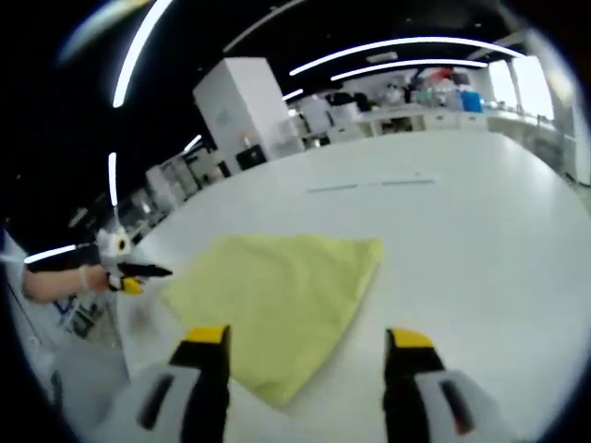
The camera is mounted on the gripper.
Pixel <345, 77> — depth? about 176.3 in
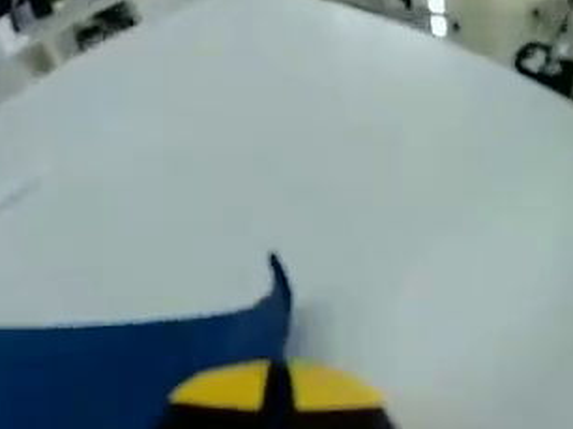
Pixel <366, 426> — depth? about 3.3 in
